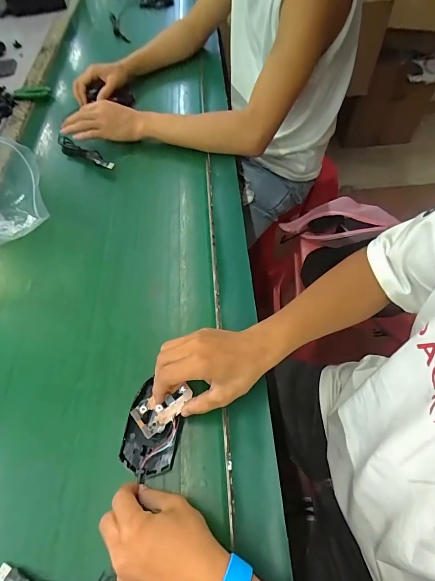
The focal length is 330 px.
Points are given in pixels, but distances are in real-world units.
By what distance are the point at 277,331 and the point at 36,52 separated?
3.536 ft

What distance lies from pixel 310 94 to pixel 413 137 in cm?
160.6

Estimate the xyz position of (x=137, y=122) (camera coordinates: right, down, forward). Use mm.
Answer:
(-156, -329, 655)

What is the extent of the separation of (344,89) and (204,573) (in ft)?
2.89

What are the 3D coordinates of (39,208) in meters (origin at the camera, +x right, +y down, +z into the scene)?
(-0.316, -0.145, 0.591)

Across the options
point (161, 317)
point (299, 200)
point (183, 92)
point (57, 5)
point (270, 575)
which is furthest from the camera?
point (57, 5)

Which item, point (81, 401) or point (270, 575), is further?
point (81, 401)

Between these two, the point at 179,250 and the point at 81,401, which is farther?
the point at 179,250

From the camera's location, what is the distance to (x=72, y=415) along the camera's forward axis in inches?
16.34

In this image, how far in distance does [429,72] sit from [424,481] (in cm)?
186.8

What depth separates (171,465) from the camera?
14.79 inches

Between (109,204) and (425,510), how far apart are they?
0.61m

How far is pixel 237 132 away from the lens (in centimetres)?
62.2

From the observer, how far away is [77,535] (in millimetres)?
348

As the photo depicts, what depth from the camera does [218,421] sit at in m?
0.40

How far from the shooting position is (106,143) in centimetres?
67.0

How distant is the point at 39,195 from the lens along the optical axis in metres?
0.59

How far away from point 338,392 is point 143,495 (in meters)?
0.34

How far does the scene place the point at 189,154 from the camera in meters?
0.67

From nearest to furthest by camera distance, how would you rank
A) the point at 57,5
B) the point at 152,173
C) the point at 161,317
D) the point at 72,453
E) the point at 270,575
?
1. the point at 270,575
2. the point at 72,453
3. the point at 161,317
4. the point at 152,173
5. the point at 57,5

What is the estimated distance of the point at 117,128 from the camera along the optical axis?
0.66m

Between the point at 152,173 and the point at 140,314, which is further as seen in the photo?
the point at 152,173

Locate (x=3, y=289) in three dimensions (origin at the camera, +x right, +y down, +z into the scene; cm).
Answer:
(-34.0, -0.1, 52.9)
